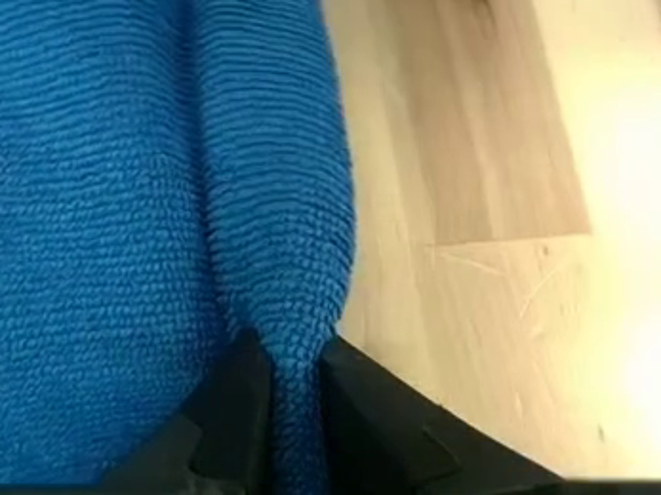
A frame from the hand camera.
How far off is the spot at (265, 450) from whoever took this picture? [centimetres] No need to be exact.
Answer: 7 centimetres.
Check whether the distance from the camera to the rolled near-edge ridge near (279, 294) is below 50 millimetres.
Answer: No.
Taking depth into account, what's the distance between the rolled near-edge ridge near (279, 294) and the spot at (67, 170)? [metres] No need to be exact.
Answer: Around 0.05 metres.
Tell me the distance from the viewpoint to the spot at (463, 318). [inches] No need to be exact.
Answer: Roughly 5 inches.
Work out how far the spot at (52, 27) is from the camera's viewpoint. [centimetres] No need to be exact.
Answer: Roughly 11 centimetres from the viewpoint.
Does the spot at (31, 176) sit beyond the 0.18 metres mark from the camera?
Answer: No.
